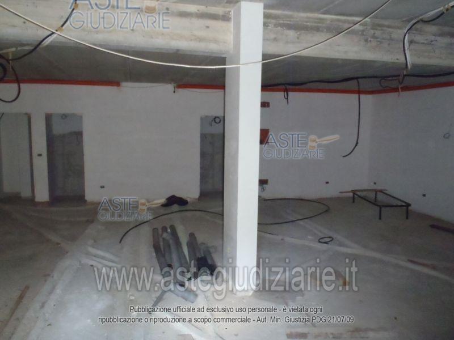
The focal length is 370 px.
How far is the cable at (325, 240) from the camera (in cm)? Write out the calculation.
Edge pixels: (317, 241), (334, 239)
True size ≈ 25.8 cm
Size in pixels = √((334 - 317)² + (241 - 239)²) = 17 px
Depth = focal length · true size / size in pixels = 370 · 25.8 / 17 = 561.5 cm
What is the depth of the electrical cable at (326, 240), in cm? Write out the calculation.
Edge pixels: (317, 241), (334, 239)
True size ≈ 25.8 cm
Size in pixels = √((334 - 317)² + (241 - 239)²) = 17 px
Depth = focal length · true size / size in pixels = 370 · 25.8 / 17 = 561.5 cm
